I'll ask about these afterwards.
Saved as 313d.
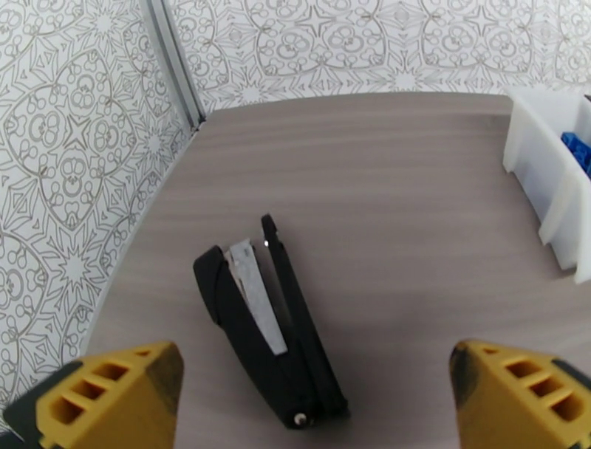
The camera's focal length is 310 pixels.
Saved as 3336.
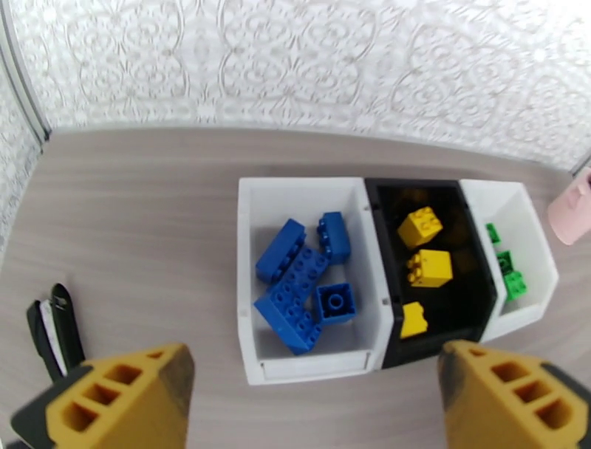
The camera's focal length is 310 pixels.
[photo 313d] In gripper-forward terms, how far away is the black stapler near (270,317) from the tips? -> around 7.0 cm
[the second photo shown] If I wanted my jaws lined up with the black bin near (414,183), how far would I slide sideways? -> 10.7 cm right
